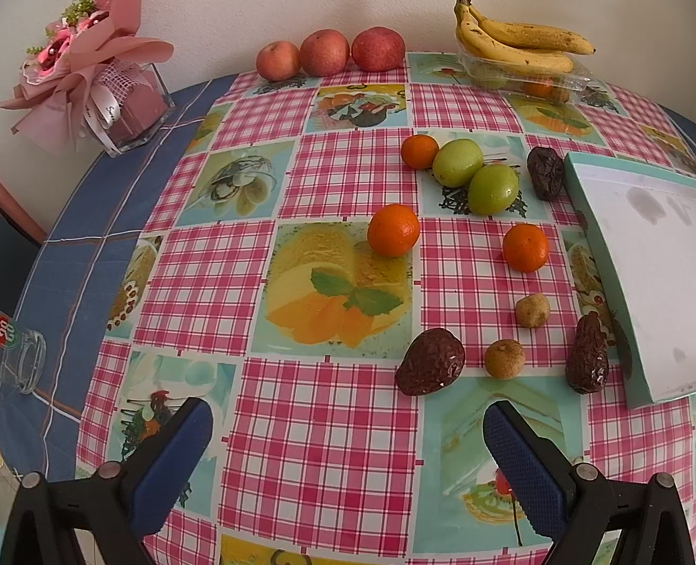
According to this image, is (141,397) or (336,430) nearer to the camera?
(336,430)

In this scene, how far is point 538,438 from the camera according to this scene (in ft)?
0.239

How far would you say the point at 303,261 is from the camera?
0.839 ft

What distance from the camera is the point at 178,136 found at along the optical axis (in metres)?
0.406

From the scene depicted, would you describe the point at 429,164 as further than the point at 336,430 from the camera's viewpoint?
Yes

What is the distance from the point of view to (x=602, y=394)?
0.550 feet

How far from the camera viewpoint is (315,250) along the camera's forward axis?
10.20 inches

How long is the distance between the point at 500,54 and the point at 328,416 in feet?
1.386

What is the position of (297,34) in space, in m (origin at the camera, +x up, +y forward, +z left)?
(0.425, 0.432, 0.084)

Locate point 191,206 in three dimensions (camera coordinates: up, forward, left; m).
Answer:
(0.083, 0.315, 0.168)

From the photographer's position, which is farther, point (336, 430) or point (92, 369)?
point (92, 369)

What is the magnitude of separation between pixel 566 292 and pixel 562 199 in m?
0.102

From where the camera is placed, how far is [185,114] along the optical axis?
0.445 m

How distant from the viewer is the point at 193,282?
0.866 ft

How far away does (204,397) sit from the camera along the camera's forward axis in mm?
211

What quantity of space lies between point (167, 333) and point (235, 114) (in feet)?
1.032
